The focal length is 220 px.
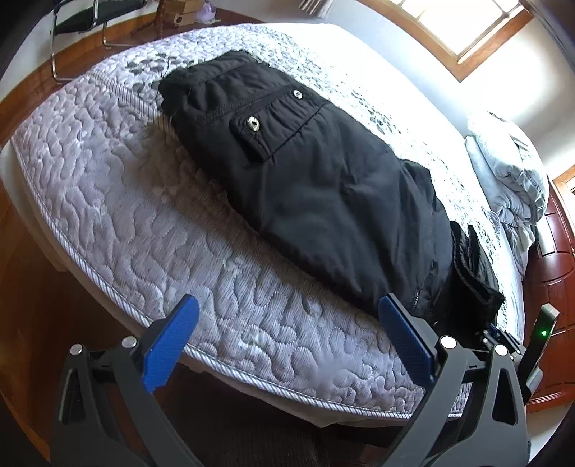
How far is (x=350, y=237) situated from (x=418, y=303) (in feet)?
0.384

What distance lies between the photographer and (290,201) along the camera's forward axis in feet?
0.604

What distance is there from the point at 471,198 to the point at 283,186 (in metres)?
0.849

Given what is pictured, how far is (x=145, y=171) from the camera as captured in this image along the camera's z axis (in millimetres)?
165

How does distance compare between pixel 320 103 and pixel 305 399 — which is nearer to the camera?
pixel 305 399

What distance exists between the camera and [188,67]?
144 mm

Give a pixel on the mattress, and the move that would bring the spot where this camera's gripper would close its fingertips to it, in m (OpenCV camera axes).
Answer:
[107, 187], offset (-0.159, -0.078, 0.011)

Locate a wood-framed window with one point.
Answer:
(463,25)

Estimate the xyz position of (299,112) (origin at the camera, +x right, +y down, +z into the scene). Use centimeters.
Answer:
(1.0, -11.9, 18.8)

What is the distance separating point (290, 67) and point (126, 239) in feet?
1.401

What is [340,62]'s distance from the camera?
21.85 inches

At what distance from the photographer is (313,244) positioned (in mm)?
184

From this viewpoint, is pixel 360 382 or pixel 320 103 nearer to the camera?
pixel 360 382

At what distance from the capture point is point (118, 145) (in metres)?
0.158

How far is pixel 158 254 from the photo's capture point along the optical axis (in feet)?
0.492

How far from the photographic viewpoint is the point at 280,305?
0.181m

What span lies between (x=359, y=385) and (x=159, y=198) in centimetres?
25.8

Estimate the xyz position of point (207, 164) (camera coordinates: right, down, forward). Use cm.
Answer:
(-6.0, -5.3, 15.0)

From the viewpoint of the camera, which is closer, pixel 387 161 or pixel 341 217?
pixel 341 217
